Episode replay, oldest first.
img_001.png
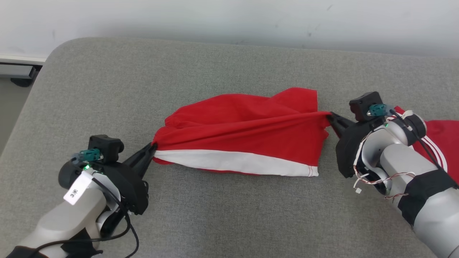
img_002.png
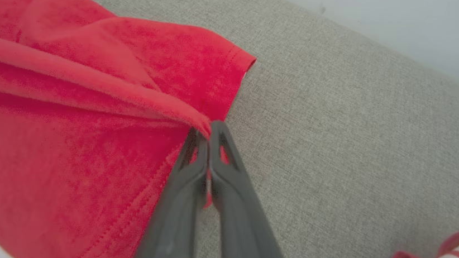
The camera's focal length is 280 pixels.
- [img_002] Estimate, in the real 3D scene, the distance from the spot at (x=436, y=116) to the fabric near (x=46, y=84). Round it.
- 26 cm
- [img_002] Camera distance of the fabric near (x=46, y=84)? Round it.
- 13 cm
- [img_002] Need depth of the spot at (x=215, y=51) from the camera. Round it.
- 16 cm
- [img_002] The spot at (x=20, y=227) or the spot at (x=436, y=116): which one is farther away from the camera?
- the spot at (x=436, y=116)
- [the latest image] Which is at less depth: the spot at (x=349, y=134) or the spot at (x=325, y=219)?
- the spot at (x=325, y=219)
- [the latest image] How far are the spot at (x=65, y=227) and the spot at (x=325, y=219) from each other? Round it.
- 13 cm
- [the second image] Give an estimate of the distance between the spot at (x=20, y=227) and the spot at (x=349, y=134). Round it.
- 19 cm
